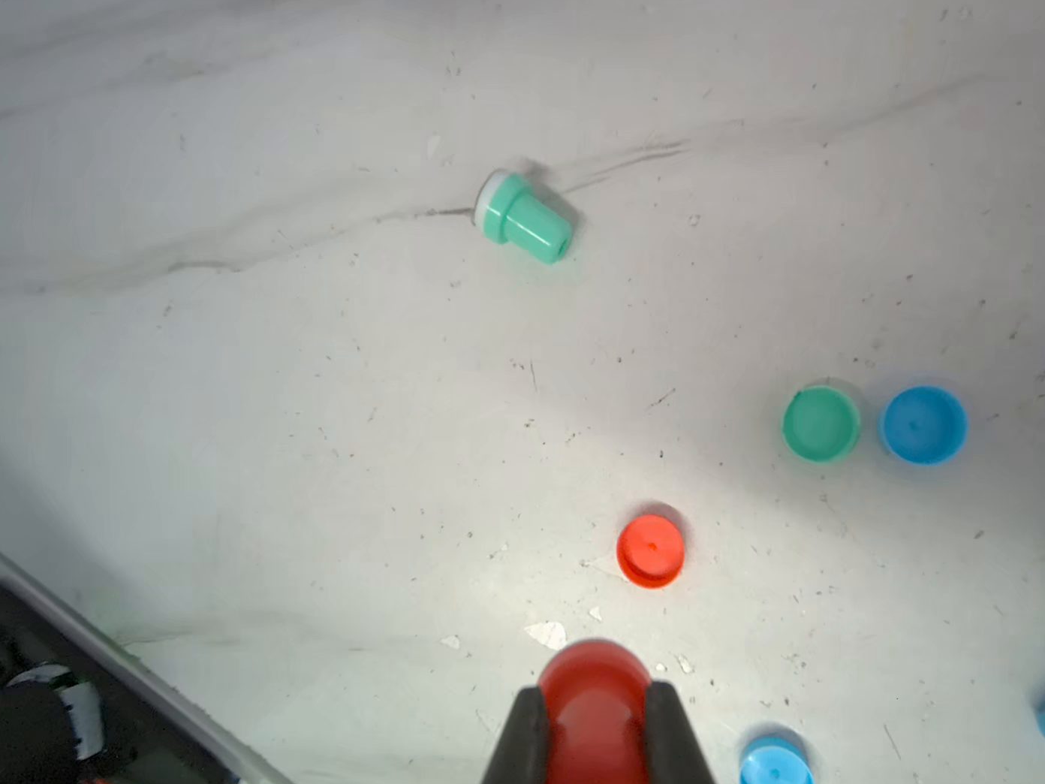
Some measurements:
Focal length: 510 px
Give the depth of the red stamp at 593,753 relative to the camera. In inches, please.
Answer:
around 2.9 in
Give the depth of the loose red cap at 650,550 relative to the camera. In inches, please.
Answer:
around 8.0 in
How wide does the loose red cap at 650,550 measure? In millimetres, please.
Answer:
around 28 mm
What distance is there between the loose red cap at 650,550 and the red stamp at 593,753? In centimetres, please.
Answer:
around 13.0 cm
